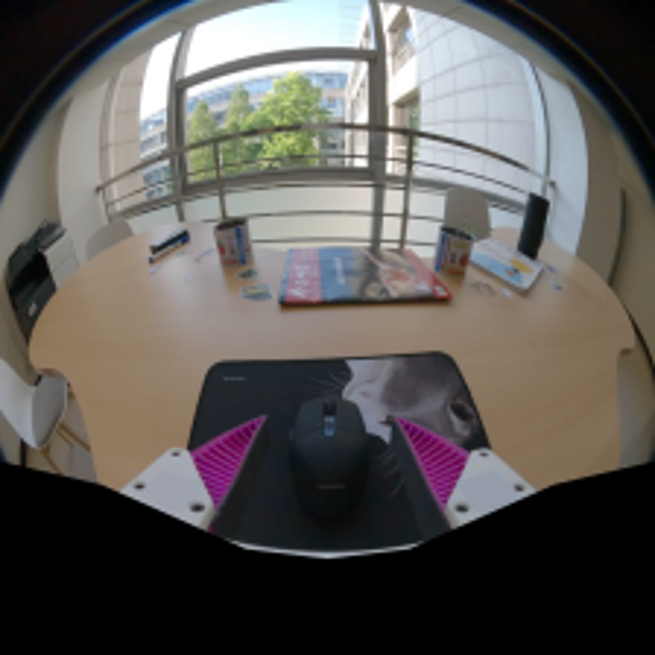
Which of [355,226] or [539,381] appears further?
[355,226]

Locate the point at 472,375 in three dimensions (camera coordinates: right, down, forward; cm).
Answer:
(17.5, 5.9, 27.1)

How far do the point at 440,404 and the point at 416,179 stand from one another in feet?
5.718

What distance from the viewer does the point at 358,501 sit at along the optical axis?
0.540 ft

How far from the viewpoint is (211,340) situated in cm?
32.2

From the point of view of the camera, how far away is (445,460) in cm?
9.3

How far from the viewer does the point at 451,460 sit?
0.302 feet

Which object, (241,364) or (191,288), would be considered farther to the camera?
(191,288)

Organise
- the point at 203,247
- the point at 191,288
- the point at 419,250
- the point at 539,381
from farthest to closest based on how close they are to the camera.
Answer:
1. the point at 419,250
2. the point at 203,247
3. the point at 191,288
4. the point at 539,381

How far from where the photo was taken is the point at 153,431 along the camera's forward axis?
0.210 metres

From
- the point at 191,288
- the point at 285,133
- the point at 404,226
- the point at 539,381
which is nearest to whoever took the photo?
the point at 539,381

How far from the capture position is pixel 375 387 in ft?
0.865

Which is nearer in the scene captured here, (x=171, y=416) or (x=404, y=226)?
(x=171, y=416)

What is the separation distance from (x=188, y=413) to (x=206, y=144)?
1.882 meters

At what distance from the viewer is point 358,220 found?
1.737 meters

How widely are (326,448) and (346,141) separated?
1.810 metres

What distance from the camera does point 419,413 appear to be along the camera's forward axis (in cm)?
23.6

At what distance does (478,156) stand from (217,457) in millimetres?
2123

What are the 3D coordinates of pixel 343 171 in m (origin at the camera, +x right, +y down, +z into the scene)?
(0.107, -1.070, 1.527)

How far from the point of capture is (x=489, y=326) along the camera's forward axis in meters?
0.341

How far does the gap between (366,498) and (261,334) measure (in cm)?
23.7

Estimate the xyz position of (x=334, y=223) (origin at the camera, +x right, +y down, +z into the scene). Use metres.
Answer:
(0.049, -0.745, 1.753)

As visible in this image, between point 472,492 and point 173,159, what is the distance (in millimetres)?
2243
